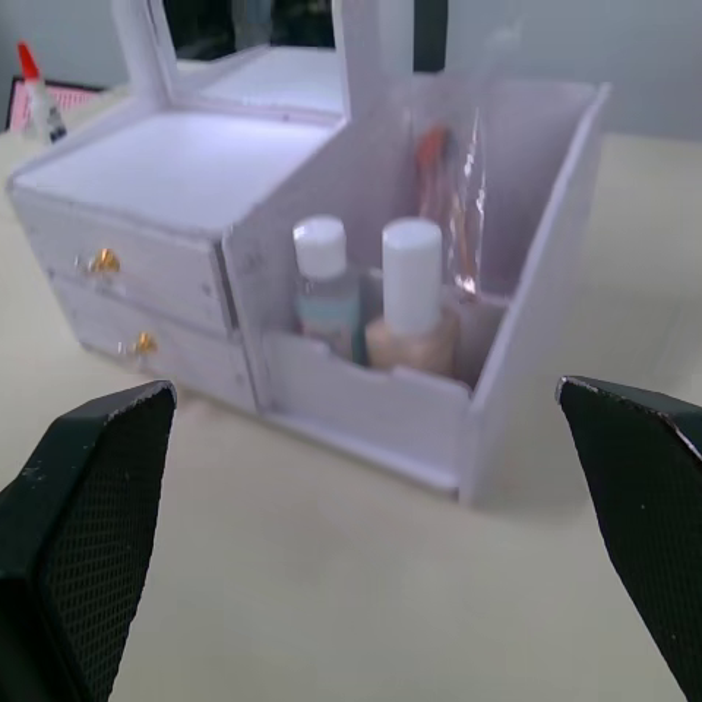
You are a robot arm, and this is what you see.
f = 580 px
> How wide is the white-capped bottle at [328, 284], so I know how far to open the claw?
2.8 centimeters
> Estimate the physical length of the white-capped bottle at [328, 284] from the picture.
6.0 centimeters
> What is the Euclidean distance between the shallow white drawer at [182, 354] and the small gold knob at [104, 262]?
6.1 centimeters
